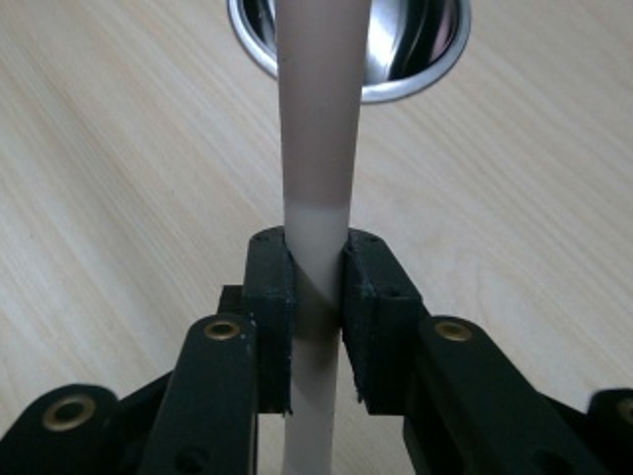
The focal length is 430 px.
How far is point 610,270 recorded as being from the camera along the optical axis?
0.230m

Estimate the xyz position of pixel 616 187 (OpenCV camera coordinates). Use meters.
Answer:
(0.161, -0.027, 0.247)

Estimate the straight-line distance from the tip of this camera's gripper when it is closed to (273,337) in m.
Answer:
0.040

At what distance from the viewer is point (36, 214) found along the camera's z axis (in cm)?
19.9

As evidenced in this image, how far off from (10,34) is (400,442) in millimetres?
299

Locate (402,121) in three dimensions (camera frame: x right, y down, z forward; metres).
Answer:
(0.047, -0.064, 0.242)

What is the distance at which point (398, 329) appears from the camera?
0.076 meters

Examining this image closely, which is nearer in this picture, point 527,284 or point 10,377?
point 10,377

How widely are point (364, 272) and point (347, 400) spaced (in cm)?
12.8

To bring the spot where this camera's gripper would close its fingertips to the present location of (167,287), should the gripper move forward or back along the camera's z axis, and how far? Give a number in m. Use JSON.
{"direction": "forward", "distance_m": 0.084}

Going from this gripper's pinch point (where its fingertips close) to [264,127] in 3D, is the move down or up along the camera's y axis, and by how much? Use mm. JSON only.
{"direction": "up", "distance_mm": 66}

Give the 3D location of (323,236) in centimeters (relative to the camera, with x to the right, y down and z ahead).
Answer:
(0.1, 0.0, 8.7)

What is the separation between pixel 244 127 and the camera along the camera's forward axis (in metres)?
0.229

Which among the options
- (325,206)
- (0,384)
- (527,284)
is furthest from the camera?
(527,284)

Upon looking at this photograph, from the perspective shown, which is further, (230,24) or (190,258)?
(230,24)

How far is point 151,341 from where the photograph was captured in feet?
0.618

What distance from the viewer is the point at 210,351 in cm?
6.5

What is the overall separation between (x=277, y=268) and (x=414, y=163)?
169mm

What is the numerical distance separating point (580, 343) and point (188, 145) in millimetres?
216

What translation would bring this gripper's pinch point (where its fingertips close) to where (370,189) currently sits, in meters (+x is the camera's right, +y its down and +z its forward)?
(0.029, -0.032, 0.114)

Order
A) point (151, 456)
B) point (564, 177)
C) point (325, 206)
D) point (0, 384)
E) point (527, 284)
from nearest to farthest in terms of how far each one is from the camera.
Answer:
point (151, 456) → point (325, 206) → point (0, 384) → point (527, 284) → point (564, 177)

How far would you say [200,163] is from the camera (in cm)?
21.9

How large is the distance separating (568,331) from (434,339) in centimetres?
18.0

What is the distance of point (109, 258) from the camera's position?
197 millimetres

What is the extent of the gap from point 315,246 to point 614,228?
216 mm

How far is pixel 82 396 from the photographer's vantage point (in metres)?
0.058

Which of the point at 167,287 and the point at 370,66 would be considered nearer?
the point at 167,287
